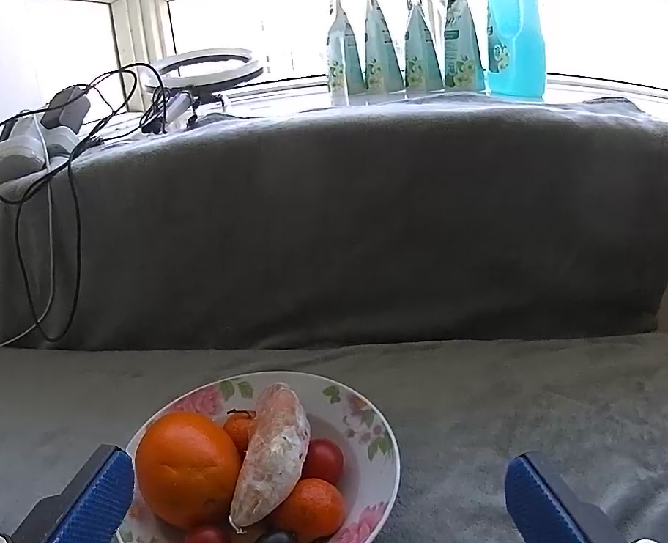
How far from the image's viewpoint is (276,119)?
359 millimetres

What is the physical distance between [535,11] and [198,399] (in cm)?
62.8

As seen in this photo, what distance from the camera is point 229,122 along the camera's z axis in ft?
1.251

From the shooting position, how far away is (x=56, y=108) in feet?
1.418

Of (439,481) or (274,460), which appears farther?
(439,481)

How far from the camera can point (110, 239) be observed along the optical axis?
1.272 ft

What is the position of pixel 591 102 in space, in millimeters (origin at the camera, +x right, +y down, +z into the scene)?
(254, -174, 373)

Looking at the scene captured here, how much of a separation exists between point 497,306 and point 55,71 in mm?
887

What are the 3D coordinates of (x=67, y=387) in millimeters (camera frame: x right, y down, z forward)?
(-258, 106, 370)

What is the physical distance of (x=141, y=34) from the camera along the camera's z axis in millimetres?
948

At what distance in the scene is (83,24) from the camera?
2.597 ft

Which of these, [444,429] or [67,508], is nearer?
[67,508]

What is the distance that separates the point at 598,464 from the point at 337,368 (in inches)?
8.53

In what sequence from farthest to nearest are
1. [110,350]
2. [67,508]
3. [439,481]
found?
[110,350] → [439,481] → [67,508]

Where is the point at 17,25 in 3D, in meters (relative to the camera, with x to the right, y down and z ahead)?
(-0.501, -0.424, 0.520)

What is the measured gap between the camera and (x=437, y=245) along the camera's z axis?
0.368 m

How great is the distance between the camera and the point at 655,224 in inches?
12.70

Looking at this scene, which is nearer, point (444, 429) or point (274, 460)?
point (274, 460)

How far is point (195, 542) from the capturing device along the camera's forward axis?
0.194 meters

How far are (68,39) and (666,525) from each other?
1151 mm

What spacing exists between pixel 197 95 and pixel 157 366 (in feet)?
1.725

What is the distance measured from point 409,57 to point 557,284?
0.464m

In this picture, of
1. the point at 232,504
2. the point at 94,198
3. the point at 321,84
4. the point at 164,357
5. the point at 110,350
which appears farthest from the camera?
the point at 321,84
